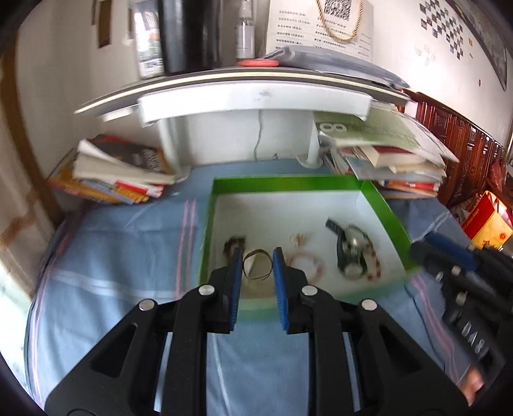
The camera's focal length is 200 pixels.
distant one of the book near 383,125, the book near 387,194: The book near 387,194.
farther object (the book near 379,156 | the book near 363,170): The book near 363,170.
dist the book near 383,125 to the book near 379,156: 2.8 inches.
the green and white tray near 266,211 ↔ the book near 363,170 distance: 7.7 inches.
